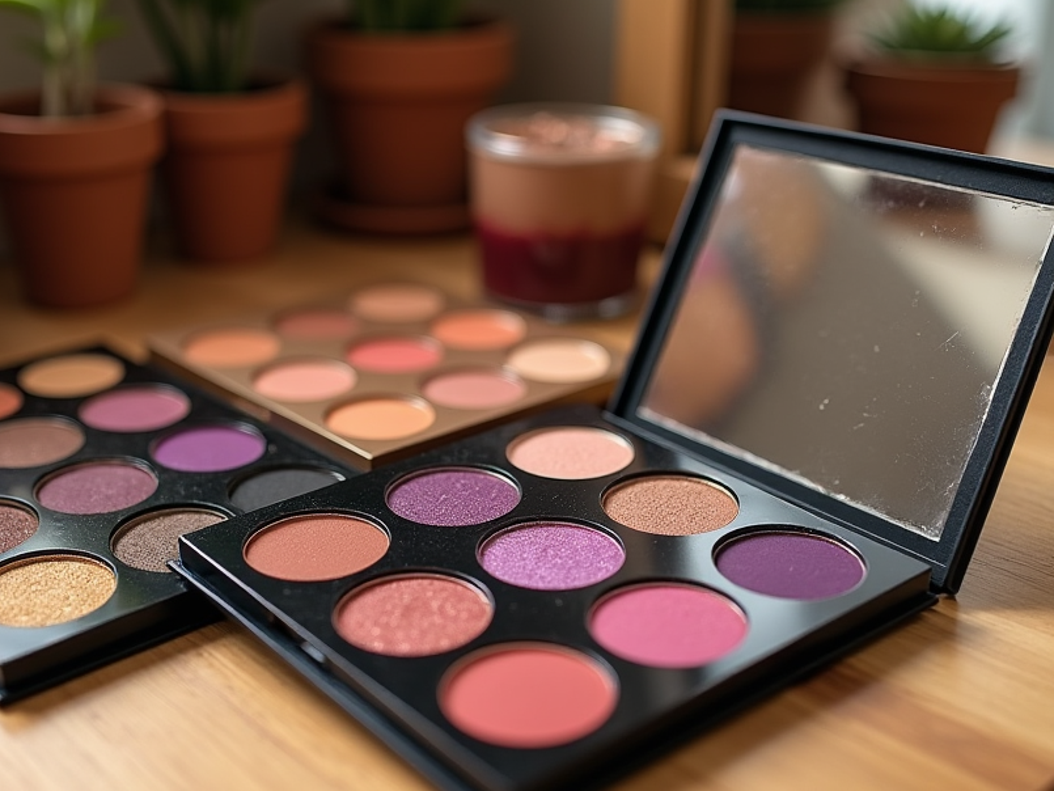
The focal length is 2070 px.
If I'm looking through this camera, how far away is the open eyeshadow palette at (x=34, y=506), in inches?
18.7 inches
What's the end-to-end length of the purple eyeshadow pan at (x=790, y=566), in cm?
3.2 centimetres
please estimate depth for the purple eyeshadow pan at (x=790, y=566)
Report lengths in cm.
43.8 centimetres
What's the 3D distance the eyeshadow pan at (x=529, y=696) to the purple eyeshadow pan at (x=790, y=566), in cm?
7.1 centimetres
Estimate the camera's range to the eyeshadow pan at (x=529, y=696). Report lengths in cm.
40.2 centimetres
